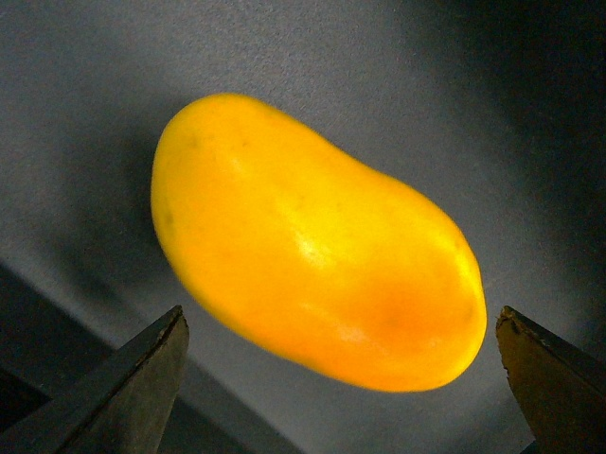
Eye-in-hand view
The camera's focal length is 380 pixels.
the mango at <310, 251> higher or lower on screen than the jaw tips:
Higher.
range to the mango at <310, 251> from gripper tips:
26 millimeters.
